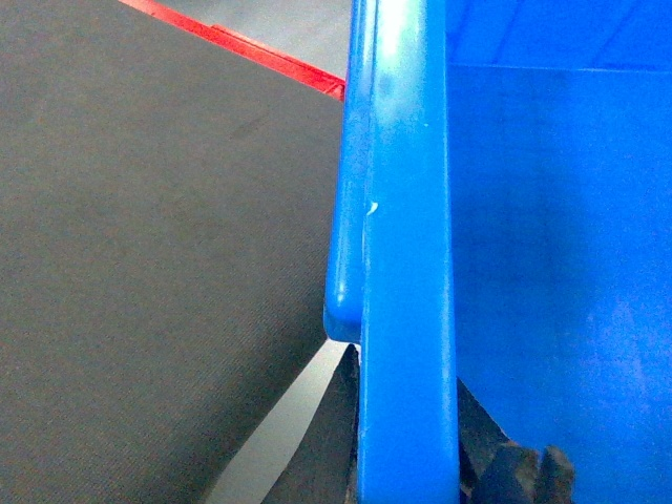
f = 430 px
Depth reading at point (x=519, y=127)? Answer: Close to 269 millimetres.
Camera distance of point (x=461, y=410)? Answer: The camera is 71 millimetres from point (x=461, y=410).
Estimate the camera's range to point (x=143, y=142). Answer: It's roughly 409 millimetres from the lens.
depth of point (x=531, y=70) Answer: 278 millimetres, roughly.
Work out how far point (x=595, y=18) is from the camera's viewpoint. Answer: The camera is 241 millimetres from point (x=595, y=18).
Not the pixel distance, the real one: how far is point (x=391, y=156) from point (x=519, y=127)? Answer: Around 228 millimetres.
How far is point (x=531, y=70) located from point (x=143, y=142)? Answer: It comes to 344 millimetres.
